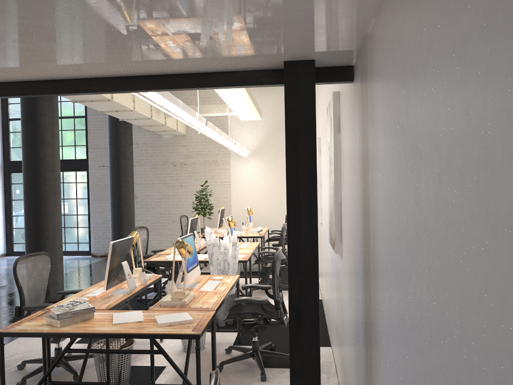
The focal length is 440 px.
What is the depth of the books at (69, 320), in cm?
316.0
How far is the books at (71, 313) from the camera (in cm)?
315.7
